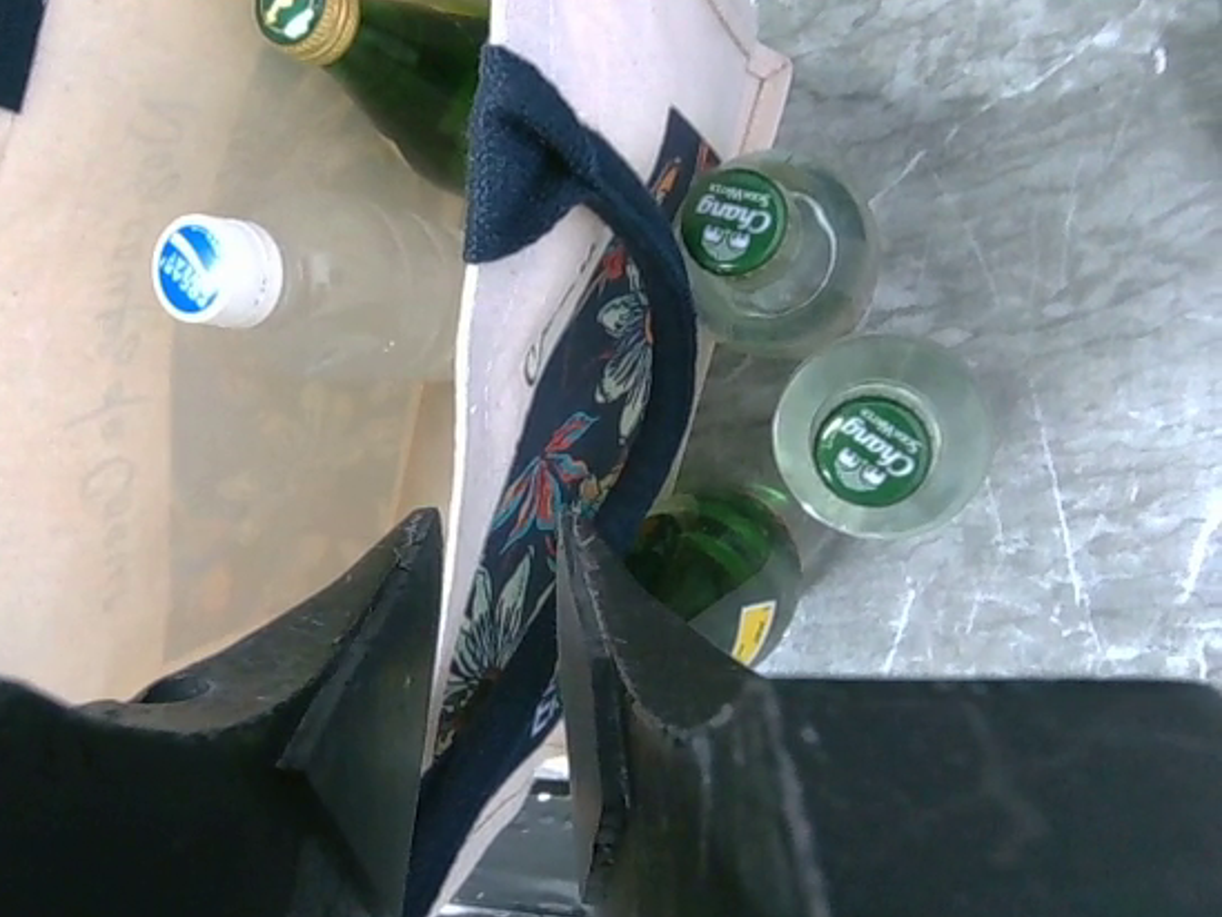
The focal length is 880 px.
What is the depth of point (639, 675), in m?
0.079
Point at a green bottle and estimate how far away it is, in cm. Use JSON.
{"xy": [403, 56], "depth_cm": 28.4}
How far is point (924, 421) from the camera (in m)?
0.208
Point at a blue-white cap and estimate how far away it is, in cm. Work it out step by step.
Pixel: (214, 263)
Edges: (152, 263), (284, 280)
Apparent size = √((284 - 152)² + (280 - 263)²) = 133 px
Actual size ≈ 3.6 cm
Distance from the camera = focal length × actual size / apparent size = 880 × 3.6 / 133 = 23.8 cm
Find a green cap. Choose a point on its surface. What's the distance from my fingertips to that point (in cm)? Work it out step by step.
Where the fingertips would meet: pixel (495, 533), depth ≈ 14.9 cm
Green cap: pixel (873, 441), depth ≈ 20.9 cm
Forward = object depth - fingertip depth = 20.9 - 14.9 = 6.0 cm
Right of the fingertips ≈ 8.8 cm
Down from the fingertips ≈ -1.4 cm
Distance = √(forward² + right² + down²) = √(6.0² + 8.8² + (-1.4)²) = 10.7 cm
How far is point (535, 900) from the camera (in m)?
0.438
